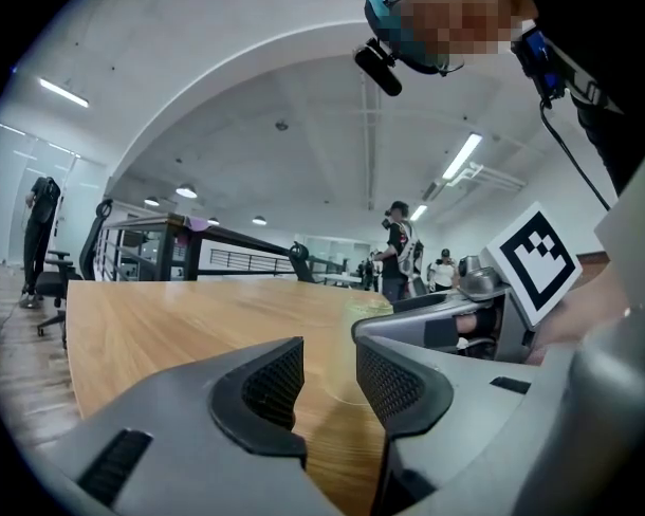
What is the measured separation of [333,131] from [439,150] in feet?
7.118

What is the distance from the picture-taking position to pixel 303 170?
4.008 metres

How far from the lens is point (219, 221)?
6233 mm

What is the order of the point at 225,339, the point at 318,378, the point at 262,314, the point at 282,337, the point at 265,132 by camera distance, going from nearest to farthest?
the point at 318,378
the point at 225,339
the point at 282,337
the point at 262,314
the point at 265,132

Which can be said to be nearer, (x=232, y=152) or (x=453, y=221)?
(x=232, y=152)

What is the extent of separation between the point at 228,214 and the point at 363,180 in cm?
554.5

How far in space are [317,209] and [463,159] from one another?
4.806 meters

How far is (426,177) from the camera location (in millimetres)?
3316

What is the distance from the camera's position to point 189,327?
21.4 centimetres

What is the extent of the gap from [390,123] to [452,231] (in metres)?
4.276

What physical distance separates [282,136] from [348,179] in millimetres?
2090

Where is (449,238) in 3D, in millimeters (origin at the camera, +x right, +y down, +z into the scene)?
(4442, -700, 4652)

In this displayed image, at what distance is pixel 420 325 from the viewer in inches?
3.73

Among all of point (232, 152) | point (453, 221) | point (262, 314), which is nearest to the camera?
point (262, 314)

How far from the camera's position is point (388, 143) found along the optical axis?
8.697 ft

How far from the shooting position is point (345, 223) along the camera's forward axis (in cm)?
584.7

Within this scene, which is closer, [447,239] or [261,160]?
[261,160]

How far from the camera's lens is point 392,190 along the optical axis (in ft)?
14.163

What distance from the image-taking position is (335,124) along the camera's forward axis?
2.477 meters

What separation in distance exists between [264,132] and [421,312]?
12.868 ft

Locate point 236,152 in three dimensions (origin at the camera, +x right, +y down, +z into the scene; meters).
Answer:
(-2.140, -2.599, 3.283)

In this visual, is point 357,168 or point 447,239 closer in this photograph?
point 357,168

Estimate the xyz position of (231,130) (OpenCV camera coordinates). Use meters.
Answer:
(-1.934, -2.672, 2.582)
